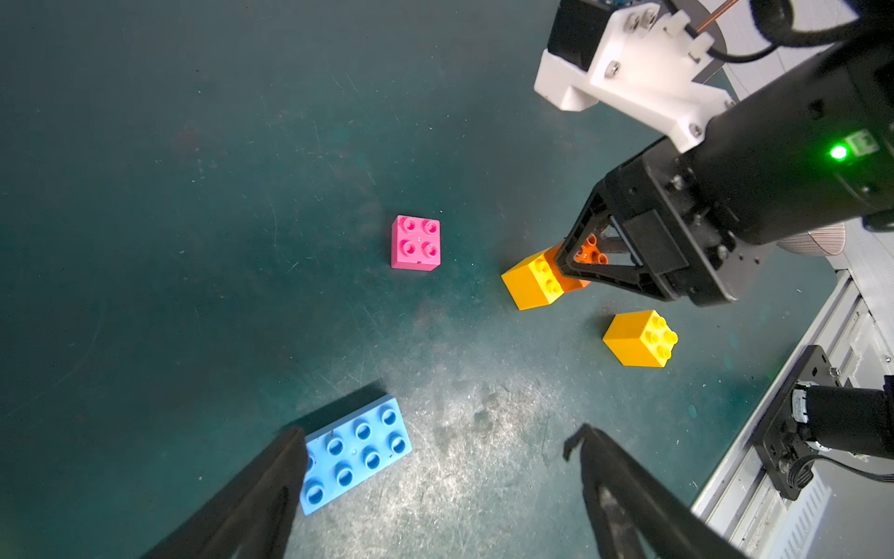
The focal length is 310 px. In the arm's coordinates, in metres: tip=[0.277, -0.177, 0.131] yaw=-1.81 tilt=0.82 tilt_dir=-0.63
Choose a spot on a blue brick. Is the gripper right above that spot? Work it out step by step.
Blue brick: at (358, 445)
Where the gripper would land: (381, 409)
Gap right in the picture ≈ -0.011 m
Gap up in the picture ≈ -0.017 m
Picture right, in the arm's axes = (cos(yaw), sin(yaw)) = (cos(-1.81), sin(-1.81)) = (-0.237, -0.972)
Picture up, in the arm's axes = (-sin(yaw), cos(yaw)) = (0.972, -0.237)
Move = gap right · picture right + gap up · picture up = -0.011 · (-0.237, -0.972) + (-0.017) · (0.972, -0.237) = (-0.014, 0.015) m
Target = tip + move = (0.277, -0.177) + (-0.014, 0.015) = (0.263, -0.162) m
Length of the move = √((-0.014)² + 0.015²) = 0.021 m
Lined up (within 0.02 m)? 0.021 ≥ 0.02, so no
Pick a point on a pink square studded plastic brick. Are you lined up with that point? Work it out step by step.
Pink square studded plastic brick: at (414, 234)
Where the gripper would land: (381, 409)
Gap right in the picture ≈ 0.018 m
Gap up in the picture ≈ 0.105 m
Picture right, in the arm's axes = (cos(yaw), sin(yaw)) = (cos(-1.81), sin(-1.81)) = (-0.237, -0.972)
Picture up, in the arm's axes = (-sin(yaw), cos(yaw)) = (0.972, -0.237)
Move = gap right · picture right + gap up · picture up = 0.018 · (-0.237, -0.972) + 0.105 · (0.972, -0.237) = (0.098, -0.042) m
Target = tip + move = (0.277, -0.177) + (0.098, -0.042) = (0.375, -0.219) m
Length of the move = √(0.098² + (-0.042)²) = 0.107 m
Lined up (within 0.02 m)? 0.107 ≥ 0.02, so no
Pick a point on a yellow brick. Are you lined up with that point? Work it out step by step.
Yellow brick: at (640, 340)
Where the gripper would land: (381, 409)
Gap right in the picture ≈ 0.201 m
Gap up in the picture ≈ 0.041 m
Picture right, in the arm's axes = (cos(yaw), sin(yaw)) = (cos(-1.81), sin(-1.81)) = (-0.237, -0.972)
Picture up, in the arm's axes = (-sin(yaw), cos(yaw)) = (0.972, -0.237)
Move = gap right · picture right + gap up · picture up = 0.201 · (-0.237, -0.972) + 0.041 · (0.972, -0.237) = (-0.008, -0.205) m
Target = tip + move = (0.277, -0.177) + (-0.008, -0.205) = (0.269, -0.382) m
Length of the move = √((-0.008)² + (-0.205)²) = 0.205 m
Lined up (within 0.02 m)? 0.205 ≥ 0.02, so no
